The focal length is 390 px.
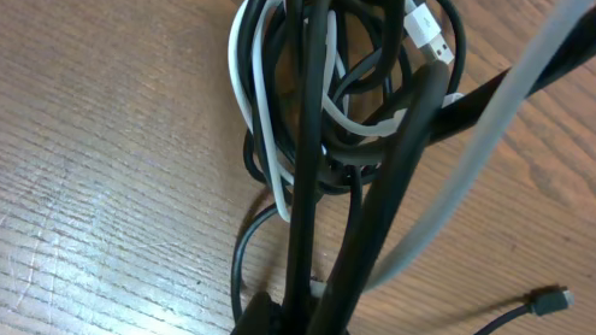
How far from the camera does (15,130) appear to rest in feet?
0.54

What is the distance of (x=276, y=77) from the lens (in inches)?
7.30

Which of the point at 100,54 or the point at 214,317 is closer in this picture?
the point at 100,54

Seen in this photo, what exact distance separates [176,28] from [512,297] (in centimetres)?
24.1

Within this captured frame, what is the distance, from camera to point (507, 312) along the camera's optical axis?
9.36 inches

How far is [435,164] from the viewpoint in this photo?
0.21 meters

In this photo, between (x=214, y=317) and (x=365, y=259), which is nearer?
(x=365, y=259)

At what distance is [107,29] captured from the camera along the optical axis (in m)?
0.17

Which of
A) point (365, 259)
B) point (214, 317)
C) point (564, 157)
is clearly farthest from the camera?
point (564, 157)

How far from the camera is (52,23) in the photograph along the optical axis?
0.16 metres

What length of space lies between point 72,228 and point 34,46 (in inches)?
3.18

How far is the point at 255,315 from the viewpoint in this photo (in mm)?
78

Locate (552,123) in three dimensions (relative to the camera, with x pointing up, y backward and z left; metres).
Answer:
(0.025, -0.229, -0.147)

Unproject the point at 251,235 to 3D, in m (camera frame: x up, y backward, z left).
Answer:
(-0.034, -0.195, 0.024)

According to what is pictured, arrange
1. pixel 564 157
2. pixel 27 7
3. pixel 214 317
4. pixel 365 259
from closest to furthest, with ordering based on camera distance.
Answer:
pixel 365 259 < pixel 27 7 < pixel 214 317 < pixel 564 157

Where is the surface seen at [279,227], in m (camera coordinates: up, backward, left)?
(-0.030, -0.198, 0.009)

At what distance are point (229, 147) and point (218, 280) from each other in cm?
6.7

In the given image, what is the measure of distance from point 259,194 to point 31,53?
11.7 cm

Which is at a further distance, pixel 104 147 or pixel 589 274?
pixel 589 274

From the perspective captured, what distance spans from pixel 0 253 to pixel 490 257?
25.4cm

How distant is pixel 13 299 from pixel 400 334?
0.20 meters

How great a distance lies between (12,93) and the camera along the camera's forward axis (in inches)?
6.43

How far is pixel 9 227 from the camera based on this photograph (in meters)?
0.17
